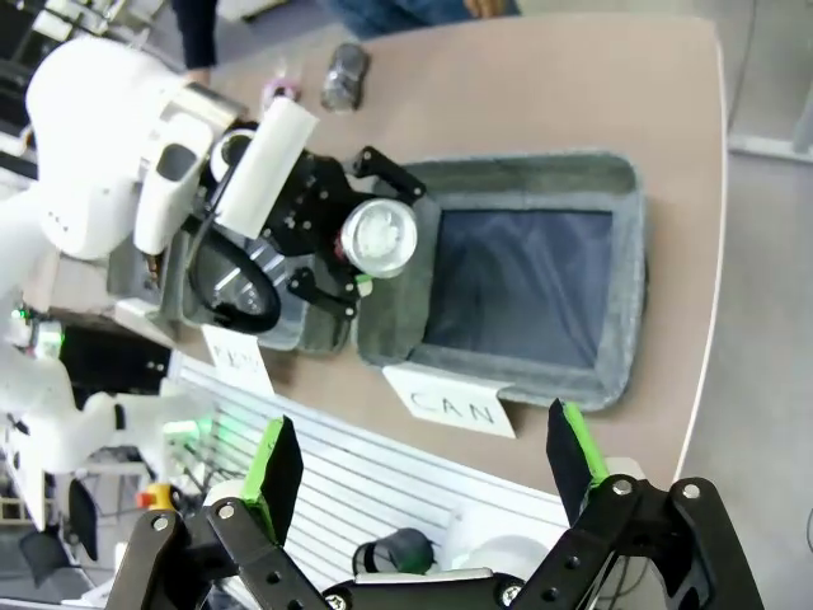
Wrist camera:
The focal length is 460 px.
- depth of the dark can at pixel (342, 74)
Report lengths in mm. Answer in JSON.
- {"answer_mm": 647}
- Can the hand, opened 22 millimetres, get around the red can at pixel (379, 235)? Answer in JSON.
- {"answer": false}
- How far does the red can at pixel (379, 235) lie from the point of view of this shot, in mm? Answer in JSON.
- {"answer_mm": 296}
